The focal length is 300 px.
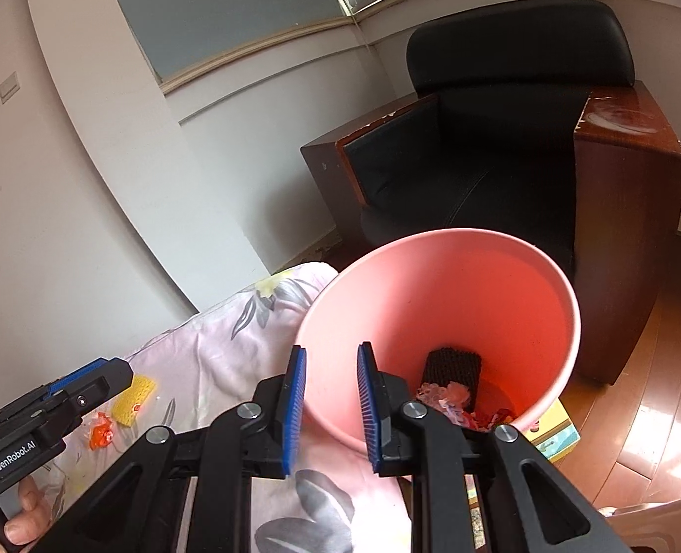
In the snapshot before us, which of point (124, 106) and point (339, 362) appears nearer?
point (339, 362)

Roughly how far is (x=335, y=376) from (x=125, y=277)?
0.923m

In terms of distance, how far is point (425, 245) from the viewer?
29.7 centimetres

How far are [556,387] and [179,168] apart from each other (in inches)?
36.64

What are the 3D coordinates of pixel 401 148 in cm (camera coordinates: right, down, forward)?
(18.0, -37.1, 81.7)

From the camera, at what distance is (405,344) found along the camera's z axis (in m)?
0.358

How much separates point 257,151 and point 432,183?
2.328 ft

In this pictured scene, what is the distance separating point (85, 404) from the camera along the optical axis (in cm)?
10.2

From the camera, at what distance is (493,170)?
67.2 cm

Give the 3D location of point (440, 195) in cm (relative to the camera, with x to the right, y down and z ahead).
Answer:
(23.7, -19.0, 67.3)

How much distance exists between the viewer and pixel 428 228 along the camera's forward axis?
1.993 feet

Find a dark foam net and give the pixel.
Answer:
(453, 369)

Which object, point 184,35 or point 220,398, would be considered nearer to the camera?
point 220,398

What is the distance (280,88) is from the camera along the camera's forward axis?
103.7cm

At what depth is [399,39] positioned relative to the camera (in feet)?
3.393

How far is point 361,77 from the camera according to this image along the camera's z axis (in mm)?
1215

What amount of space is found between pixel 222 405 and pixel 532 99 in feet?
3.165

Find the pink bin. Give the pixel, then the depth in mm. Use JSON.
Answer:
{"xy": [428, 305], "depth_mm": 336}

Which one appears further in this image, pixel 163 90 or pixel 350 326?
pixel 163 90
